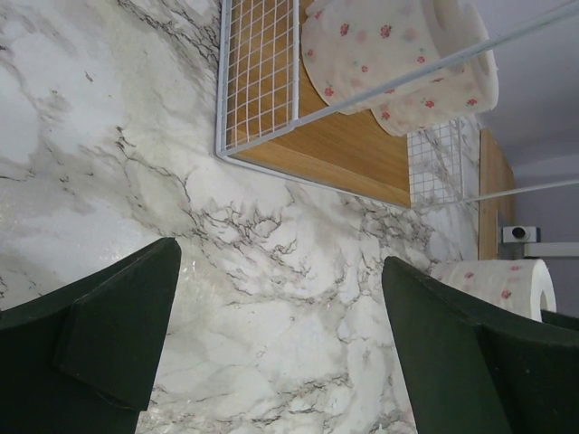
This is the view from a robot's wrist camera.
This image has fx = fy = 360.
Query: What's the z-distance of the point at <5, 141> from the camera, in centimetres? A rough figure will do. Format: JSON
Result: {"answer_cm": 18}
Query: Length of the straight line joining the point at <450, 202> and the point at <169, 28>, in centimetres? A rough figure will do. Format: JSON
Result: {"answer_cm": 49}
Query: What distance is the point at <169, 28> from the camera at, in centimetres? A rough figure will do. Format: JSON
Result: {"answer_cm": 25}
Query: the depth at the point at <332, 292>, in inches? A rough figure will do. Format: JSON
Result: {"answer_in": 14}
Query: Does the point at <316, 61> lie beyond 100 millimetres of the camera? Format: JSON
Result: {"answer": true}
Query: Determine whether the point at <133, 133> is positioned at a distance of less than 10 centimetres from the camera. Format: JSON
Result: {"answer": false}
